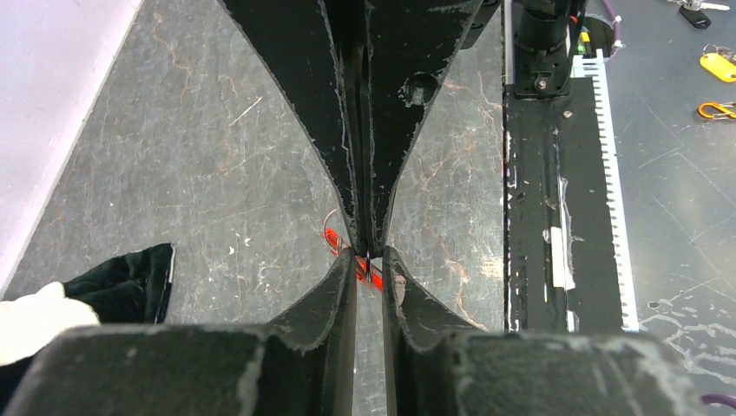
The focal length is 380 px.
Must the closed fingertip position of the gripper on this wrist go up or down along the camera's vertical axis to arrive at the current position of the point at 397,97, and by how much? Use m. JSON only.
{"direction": "up", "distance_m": 0.044}

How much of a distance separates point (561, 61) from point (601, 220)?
0.228 metres

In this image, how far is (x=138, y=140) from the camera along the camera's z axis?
24.15 inches

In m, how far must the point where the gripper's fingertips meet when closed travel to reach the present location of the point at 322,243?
0.340

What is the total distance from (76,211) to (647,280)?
77.9 centimetres

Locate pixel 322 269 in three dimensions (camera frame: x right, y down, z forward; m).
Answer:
(-0.064, 0.076, 0.469)

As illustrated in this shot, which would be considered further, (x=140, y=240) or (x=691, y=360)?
(x=140, y=240)

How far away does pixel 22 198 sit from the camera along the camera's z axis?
59.1 cm

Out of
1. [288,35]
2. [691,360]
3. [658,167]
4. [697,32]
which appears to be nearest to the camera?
[288,35]

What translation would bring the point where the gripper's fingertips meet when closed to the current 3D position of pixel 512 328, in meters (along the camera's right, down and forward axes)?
(0.152, 0.111, 0.254)

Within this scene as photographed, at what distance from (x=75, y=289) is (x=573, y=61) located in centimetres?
71.2

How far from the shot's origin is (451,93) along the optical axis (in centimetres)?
53.4

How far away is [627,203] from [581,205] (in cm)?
5.0

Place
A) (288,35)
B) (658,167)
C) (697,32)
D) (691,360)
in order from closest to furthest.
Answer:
(288,35) → (691,360) → (658,167) → (697,32)

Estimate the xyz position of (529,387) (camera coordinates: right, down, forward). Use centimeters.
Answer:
(1.3, 1.5, 3.0)

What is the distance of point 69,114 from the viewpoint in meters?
0.653

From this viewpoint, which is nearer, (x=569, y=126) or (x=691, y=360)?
(x=691, y=360)

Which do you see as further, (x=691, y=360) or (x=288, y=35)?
(x=691, y=360)

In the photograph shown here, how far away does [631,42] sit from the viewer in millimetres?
511

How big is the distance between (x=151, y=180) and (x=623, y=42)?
2.348 feet

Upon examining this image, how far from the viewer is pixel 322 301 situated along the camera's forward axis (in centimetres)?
9.4

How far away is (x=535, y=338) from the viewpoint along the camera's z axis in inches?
1.31

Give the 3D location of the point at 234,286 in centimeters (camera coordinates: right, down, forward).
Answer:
(-17.9, 10.0, 48.2)

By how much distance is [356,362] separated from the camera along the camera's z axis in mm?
420

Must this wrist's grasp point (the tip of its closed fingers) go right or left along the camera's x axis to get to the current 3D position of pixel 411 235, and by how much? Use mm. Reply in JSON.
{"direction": "right", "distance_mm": 49}

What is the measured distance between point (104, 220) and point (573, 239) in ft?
2.131

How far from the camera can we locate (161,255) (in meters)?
0.503
